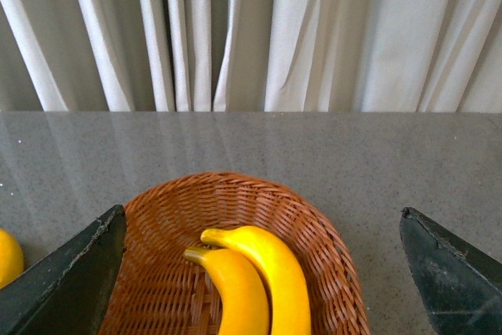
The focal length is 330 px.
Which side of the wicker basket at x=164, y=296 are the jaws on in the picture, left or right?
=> right
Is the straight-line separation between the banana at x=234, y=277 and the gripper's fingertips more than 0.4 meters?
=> No.
